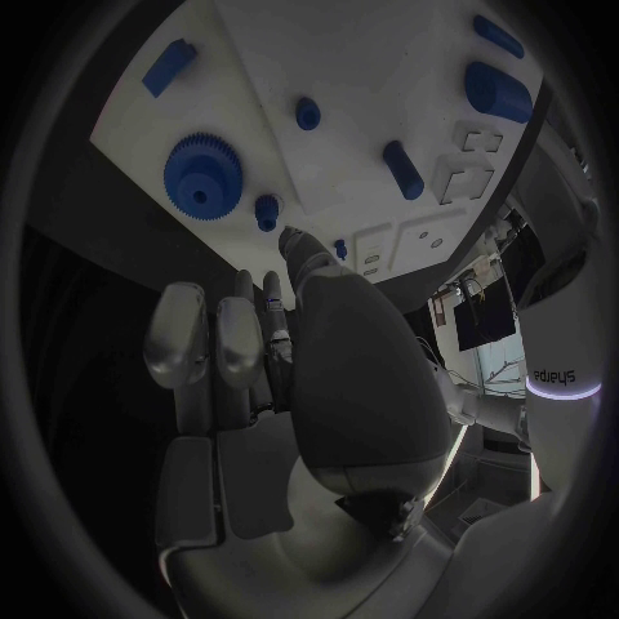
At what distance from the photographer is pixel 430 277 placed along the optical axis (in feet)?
1.270

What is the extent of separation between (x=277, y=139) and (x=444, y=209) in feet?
0.722

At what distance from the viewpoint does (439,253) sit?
0.877 ft

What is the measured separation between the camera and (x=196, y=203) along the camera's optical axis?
4.14 inches

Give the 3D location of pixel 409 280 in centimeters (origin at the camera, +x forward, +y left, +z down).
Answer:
(37.5, -25.1, -5.4)

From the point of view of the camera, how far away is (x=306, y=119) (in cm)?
7.3

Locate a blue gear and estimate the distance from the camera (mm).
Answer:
(197,170), 87 mm

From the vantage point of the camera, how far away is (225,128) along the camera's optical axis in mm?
84

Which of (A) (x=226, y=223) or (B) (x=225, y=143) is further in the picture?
(A) (x=226, y=223)

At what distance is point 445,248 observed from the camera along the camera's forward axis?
0.832 ft

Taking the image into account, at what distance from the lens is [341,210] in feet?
0.557

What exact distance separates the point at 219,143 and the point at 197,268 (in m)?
0.154

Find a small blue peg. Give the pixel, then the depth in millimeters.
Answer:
(267,208), 136 millimeters

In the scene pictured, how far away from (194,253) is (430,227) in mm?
310

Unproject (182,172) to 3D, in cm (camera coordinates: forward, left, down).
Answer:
(8.9, 8.6, -7.6)

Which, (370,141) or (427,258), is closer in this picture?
(370,141)

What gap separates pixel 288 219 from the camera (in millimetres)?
170

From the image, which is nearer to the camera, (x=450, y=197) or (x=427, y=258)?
(x=450, y=197)

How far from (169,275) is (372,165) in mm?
263
